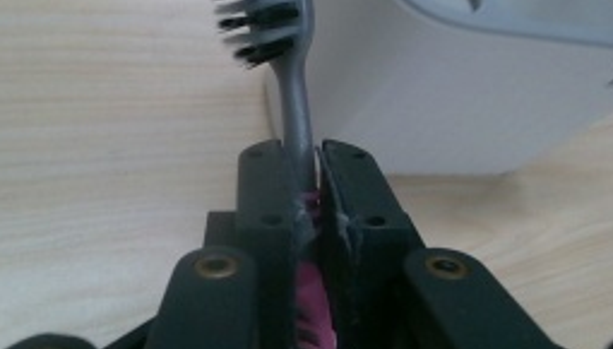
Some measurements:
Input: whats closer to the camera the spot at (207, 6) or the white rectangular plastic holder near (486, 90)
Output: the white rectangular plastic holder near (486, 90)
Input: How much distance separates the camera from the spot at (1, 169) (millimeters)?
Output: 197 millimeters
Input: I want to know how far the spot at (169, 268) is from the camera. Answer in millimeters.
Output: 207 millimeters
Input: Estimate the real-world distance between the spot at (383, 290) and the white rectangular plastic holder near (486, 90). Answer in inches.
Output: 5.4 inches
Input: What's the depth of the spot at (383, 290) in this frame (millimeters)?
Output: 80 millimeters
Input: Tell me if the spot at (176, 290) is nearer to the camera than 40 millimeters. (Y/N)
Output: N
